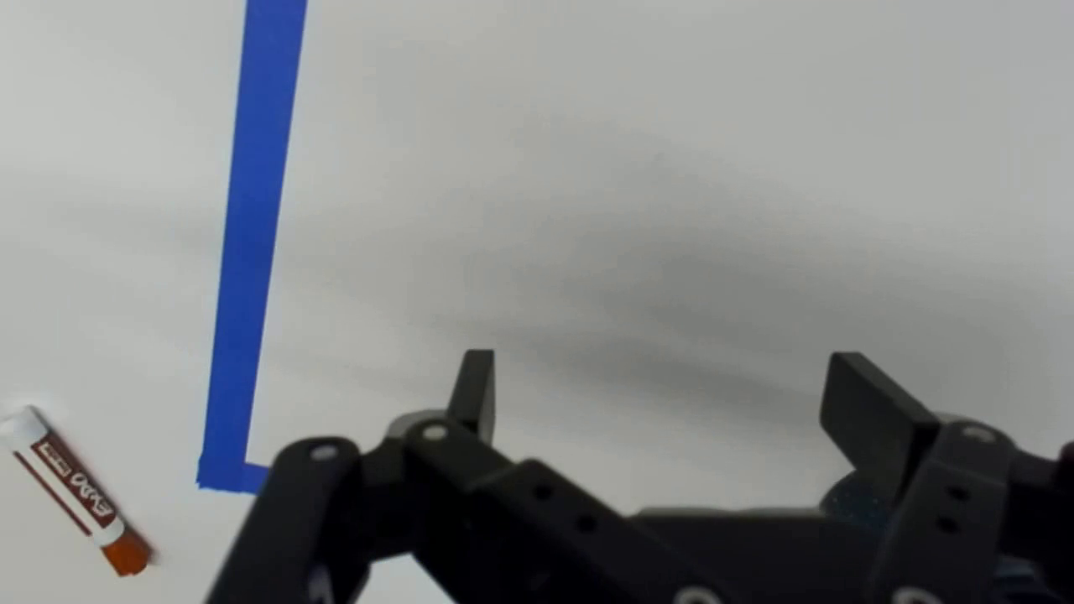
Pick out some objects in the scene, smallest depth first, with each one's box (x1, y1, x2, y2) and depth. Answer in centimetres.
- blue tape: [196, 0, 307, 493]; 25.5 cm
- orange expo marker: [0, 407, 152, 576]; 33.6 cm

